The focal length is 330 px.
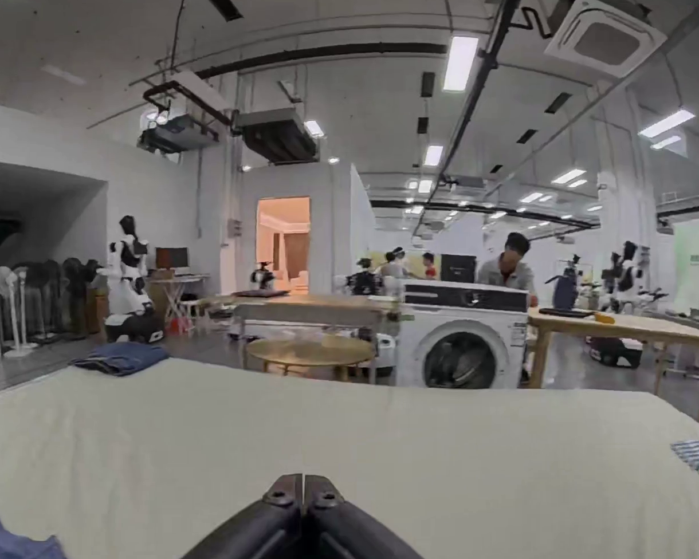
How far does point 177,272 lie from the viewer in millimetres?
5119

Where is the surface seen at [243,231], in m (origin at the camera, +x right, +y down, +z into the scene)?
(-2.137, -1.042, 6.453)

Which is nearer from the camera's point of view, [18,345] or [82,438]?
[82,438]

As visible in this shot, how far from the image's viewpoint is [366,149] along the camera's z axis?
28.265 ft

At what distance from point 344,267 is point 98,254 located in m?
4.405

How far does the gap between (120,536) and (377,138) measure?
9.373 metres

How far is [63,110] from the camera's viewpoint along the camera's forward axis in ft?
13.580

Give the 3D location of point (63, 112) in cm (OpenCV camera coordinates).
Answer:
(-522.7, -360.0, 414.2)

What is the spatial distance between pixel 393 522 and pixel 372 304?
120.0 centimetres

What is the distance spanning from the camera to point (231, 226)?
6196 mm

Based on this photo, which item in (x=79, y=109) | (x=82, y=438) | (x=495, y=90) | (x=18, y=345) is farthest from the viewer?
(x=495, y=90)

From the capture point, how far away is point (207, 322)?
443.2 centimetres

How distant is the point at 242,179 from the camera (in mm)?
6422

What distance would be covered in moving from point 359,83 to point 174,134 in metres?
4.088

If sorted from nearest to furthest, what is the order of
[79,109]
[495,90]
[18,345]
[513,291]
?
[513,291] < [18,345] < [79,109] < [495,90]

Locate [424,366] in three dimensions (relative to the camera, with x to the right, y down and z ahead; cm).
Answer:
(34.2, 37.7, 140.6)

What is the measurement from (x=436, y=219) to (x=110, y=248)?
23.747ft

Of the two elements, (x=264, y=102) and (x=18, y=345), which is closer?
(x=18, y=345)

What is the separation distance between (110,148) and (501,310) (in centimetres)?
551.0

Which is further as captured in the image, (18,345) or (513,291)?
(18,345)

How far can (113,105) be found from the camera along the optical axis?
185.36 inches

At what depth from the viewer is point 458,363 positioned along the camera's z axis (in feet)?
4.621

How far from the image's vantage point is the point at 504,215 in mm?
7833
